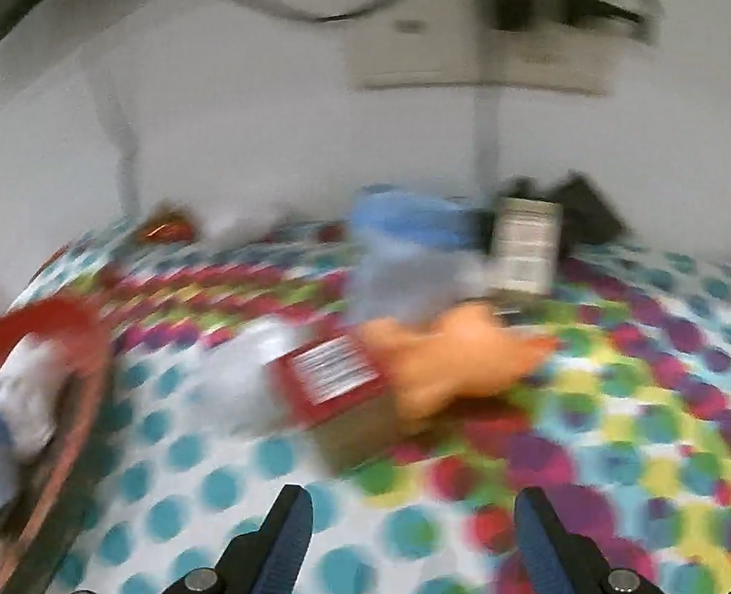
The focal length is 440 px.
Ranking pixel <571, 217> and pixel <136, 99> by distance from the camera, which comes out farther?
pixel <136, 99>

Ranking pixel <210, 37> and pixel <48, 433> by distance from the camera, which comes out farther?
pixel <210, 37>

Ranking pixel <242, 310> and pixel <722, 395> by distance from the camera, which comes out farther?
pixel <242, 310>

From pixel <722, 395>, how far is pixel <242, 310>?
309mm

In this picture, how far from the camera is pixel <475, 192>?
322mm

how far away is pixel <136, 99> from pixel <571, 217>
397mm

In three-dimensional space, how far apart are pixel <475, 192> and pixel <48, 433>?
353mm

